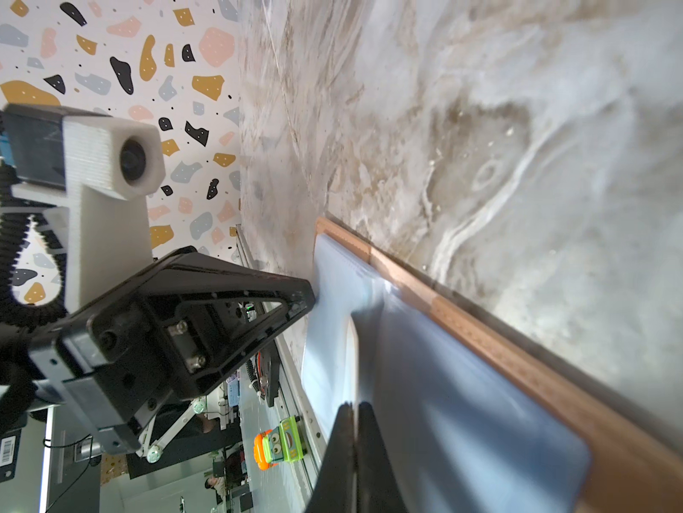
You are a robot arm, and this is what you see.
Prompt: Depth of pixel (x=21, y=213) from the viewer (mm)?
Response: Around 143mm

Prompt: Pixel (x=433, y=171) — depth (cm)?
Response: Around 8.9cm

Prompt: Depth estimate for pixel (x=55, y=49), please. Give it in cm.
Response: Around 46.3cm

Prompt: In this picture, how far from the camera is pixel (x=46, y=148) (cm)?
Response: Around 12.4cm

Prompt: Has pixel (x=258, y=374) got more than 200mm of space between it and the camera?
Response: Yes

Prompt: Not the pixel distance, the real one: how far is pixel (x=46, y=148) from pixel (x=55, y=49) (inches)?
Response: Around 20.8in

